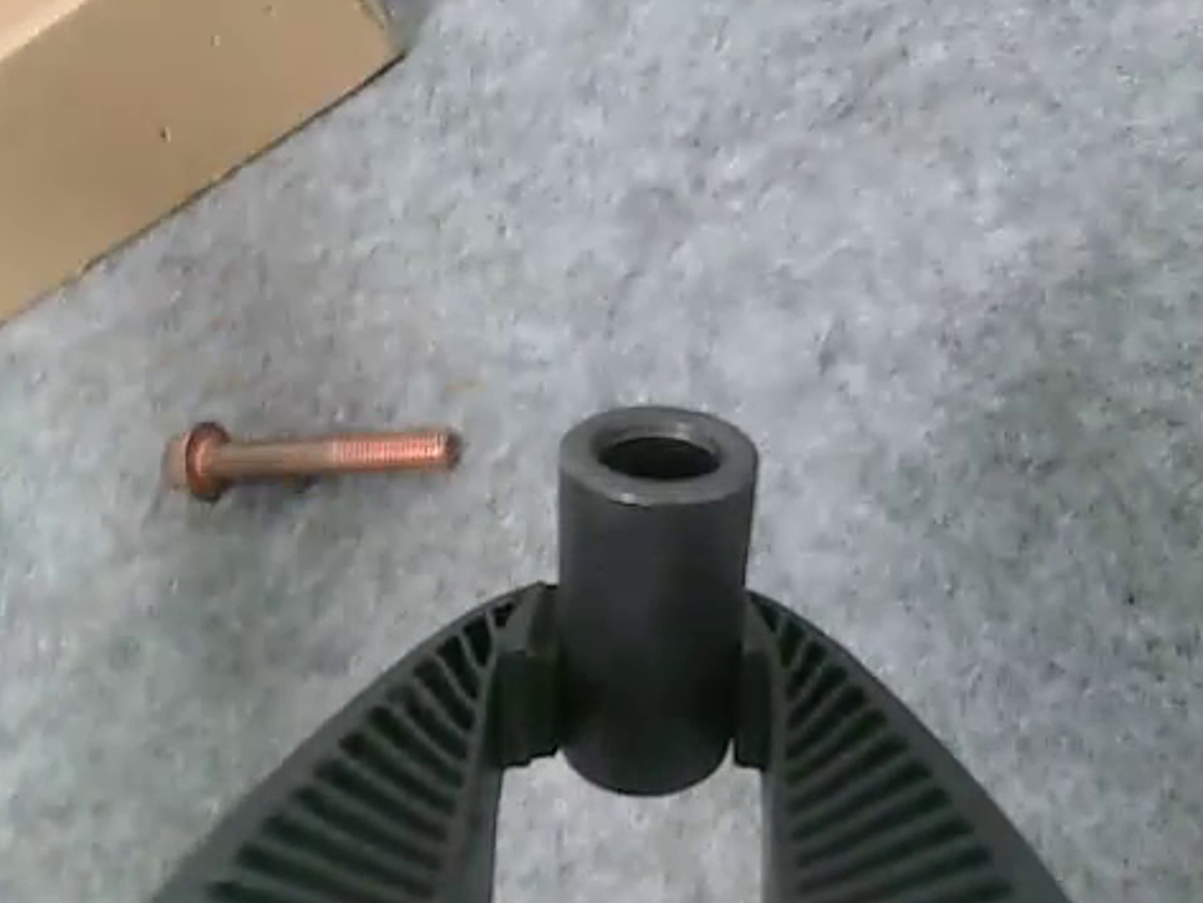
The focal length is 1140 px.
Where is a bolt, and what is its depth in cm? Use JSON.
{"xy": [309, 454], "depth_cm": 28.2}
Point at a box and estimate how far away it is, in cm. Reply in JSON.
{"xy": [105, 105], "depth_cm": 30.6}
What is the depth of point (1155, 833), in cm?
20.8
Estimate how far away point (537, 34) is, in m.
0.328
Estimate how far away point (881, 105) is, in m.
0.284
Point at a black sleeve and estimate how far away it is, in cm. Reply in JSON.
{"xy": [652, 583], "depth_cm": 11.2}
